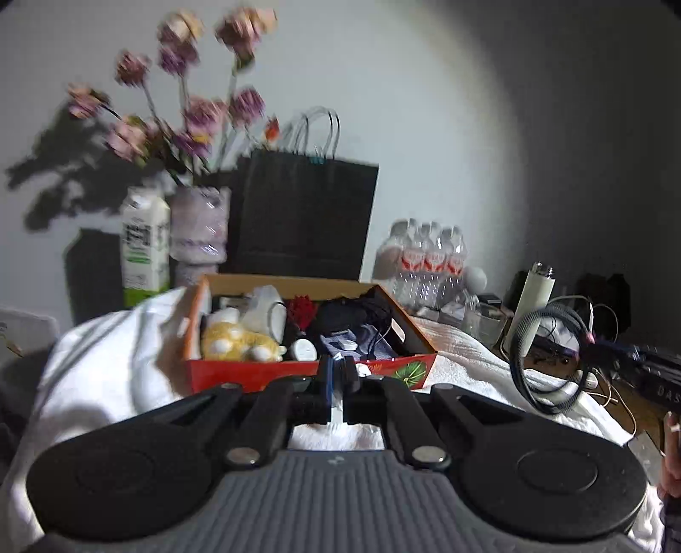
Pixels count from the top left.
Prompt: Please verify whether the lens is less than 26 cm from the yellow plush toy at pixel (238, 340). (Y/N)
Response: N.

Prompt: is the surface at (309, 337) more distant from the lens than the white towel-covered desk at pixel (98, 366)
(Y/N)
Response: Y.

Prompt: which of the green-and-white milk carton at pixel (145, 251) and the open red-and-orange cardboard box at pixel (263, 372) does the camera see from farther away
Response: The green-and-white milk carton.

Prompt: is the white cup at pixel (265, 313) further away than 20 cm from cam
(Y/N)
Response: Y.

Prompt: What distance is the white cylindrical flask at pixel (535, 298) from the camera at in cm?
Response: 58.0 cm.

